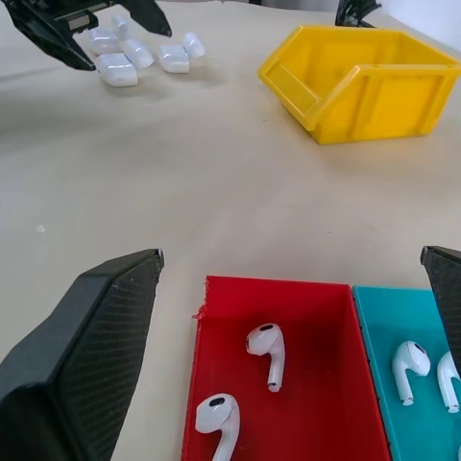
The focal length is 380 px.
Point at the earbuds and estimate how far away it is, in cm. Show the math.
Location: (267, 351)
Edges: (257, 327), (282, 373)
Span in pixels = sqrt((282 - 257)**2 + (373 - 327)**2) = 52 px
Physical span ~ 2.7 cm
Depth = focal length * physical span / span in pixels = 380 * 2.7 / 52 = 19.7 cm
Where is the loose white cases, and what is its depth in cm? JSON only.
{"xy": [119, 58], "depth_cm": 38.9}
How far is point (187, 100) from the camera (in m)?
0.413
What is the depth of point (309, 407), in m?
0.185
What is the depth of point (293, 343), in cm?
20.8
